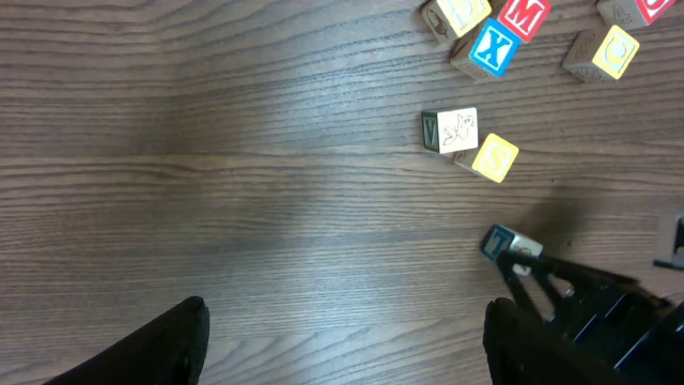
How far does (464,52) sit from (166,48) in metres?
0.208

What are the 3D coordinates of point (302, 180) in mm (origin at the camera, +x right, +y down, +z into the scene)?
(-31, -10, 273)

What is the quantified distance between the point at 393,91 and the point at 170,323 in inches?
9.16

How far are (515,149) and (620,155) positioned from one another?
13.3cm

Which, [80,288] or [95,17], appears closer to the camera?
[95,17]

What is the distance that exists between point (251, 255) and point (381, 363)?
16.3 centimetres

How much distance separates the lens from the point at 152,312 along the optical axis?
0.913 ft

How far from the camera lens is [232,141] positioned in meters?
0.257

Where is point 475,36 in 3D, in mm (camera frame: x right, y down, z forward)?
(92, -110, 242)

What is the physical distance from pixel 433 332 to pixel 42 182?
0.340 meters

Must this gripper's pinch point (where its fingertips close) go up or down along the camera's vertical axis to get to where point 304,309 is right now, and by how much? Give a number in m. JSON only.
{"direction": "down", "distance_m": 0.067}

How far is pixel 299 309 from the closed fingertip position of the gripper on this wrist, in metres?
0.218

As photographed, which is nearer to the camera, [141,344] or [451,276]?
[141,344]

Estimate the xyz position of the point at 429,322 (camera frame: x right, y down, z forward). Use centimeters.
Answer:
(8.1, 12.1, 32.5)

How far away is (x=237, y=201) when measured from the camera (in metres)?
0.268

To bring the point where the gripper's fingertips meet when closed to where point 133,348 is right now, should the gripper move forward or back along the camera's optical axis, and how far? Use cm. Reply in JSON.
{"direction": "back", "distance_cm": 3.0}

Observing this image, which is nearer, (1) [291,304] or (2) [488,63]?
(2) [488,63]

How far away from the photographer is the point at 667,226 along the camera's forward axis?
0.343m

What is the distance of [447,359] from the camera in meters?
0.340

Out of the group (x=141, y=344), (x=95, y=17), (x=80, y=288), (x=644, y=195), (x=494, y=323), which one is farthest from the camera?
(x=644, y=195)

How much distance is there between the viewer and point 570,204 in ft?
1.046

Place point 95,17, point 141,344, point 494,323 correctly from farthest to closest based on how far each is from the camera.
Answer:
1. point 95,17
2. point 494,323
3. point 141,344

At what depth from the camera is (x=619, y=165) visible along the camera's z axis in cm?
31.7

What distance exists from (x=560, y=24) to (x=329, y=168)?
21.8cm

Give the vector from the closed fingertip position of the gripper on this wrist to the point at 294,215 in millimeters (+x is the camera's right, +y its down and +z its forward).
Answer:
(-38, -16, 183)

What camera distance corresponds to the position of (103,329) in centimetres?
27.5

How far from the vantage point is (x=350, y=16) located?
0.818 feet
